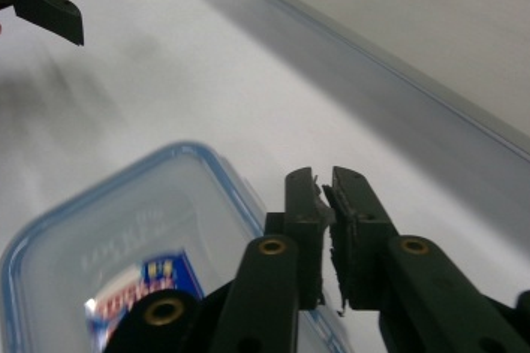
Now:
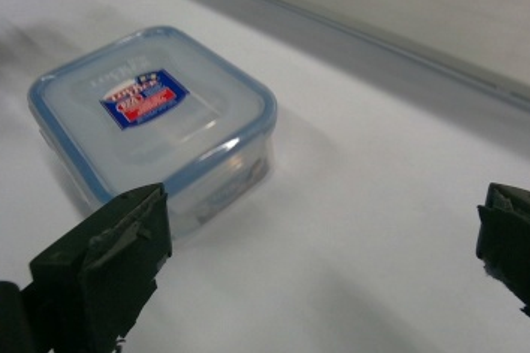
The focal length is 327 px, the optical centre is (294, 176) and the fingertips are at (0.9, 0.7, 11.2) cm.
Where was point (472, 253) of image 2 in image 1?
out of view
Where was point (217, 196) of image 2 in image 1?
out of view
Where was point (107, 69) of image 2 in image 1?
[107, 234]
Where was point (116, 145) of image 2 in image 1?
out of view
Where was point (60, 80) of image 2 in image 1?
[42, 240]
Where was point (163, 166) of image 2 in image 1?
out of view
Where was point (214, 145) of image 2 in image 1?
out of view
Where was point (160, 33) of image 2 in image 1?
[190, 153]
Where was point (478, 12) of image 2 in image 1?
out of view
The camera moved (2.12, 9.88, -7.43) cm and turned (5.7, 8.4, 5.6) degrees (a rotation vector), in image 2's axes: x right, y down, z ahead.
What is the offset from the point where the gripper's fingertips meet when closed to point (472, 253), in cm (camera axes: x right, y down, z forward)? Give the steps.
Match in image 1: out of view, so can't triangulate
Depth ≈ 16.0 cm
Right of the camera = (x - centre x) * depth / focal length = (472 - 294) * 16.0 / 327 = 8.7 cm
Down from the camera = (y - centre y) * depth / focal length = (253 - 176) * 16.0 / 327 = 3.8 cm
From the fingertips = (right, down, depth) - fingertips = (8.7, 3.8, 16.0) - (0.9, 0.7, 11.2) = (7.8, 3.1, 4.8) cm
Would the fingertips close on that exact spot? no
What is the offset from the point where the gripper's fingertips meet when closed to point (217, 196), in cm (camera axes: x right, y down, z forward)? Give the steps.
Match in image 1: out of view, so can't triangulate
Depth ≈ 18.1 cm
Right of the camera = (x - centre x) * depth / focal length = (217 - 294) * 18.1 / 327 = -4.3 cm
Down from the camera = (y - centre y) * depth / focal length = (196 - 176) * 18.1 / 327 = 1.1 cm
From the fingertips = (right, down, depth) - fingertips = (-4.3, 1.1, 18.1) - (0.9, 0.7, 11.2) = (-5.2, 0.4, 6.9) cm
Would the fingertips close on that exact spot? no
